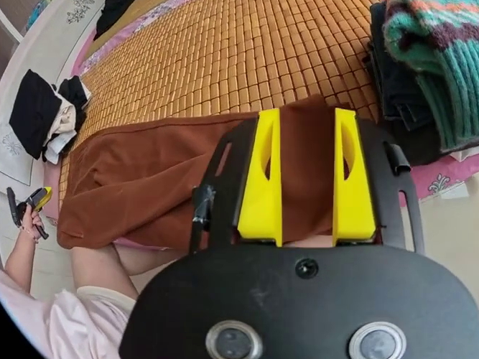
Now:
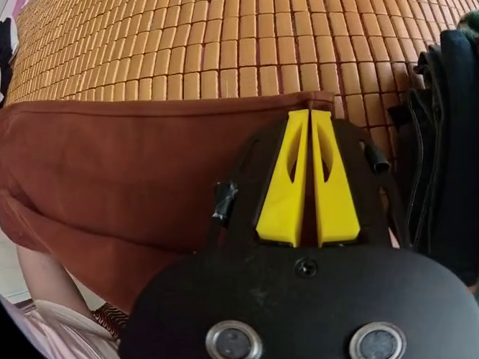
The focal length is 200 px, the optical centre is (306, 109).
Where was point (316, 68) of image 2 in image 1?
[317, 54]
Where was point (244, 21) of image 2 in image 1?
[275, 44]
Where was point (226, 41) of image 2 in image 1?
[267, 54]
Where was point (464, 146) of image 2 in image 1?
[383, 42]
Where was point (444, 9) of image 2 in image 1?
hidden
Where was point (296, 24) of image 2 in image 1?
[303, 38]
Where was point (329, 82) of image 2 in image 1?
[326, 58]
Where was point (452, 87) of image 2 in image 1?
[374, 25]
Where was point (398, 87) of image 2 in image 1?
[367, 51]
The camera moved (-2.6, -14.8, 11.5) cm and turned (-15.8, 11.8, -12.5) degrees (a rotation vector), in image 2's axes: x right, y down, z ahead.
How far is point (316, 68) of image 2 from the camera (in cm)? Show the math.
Match in image 1: (317, 54)
Lens distortion: small
Corrected for the turn = (317, 54) rotated by (15.8, -11.8, 12.5) degrees = (294, -12)
Parallax in y = -12 - 68 = -80 px
Pixels from centre = -12 - 109 = -121 px
Depth = (focal length * move down - pixels from centre * move ahead) / parallax = (200 * (-14.8) - (-121) * 11.5) / (-80) = (-2960 - (-1391.5)) / (-80) = -1568.5 / (-80) = 19.6 cm
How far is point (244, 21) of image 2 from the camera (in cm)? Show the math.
Match in image 1: (275, 44)
Lens distortion: too large to triangulate
Estimated depth: about 19.6 cm
